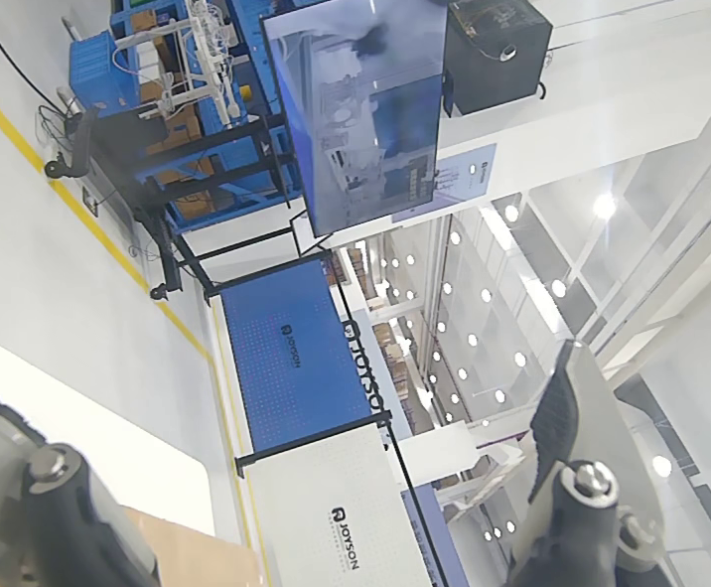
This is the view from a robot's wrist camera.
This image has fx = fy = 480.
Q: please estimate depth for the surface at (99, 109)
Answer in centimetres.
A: From where the picture was taken, the surface at (99, 109) is about 237.9 centimetres away.
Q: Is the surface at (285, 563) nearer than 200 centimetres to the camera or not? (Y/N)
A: N
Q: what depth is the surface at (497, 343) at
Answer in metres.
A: The surface at (497, 343) lies at roughly 6.578 metres from the camera.
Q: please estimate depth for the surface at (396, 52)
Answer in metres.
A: The range from the camera to the surface at (396, 52) is 2.222 metres.
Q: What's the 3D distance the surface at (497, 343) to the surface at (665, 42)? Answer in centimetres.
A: The estimated distance from the surface at (665, 42) to the surface at (497, 343) is 388.5 centimetres.
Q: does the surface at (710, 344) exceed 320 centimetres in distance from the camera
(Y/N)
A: Y
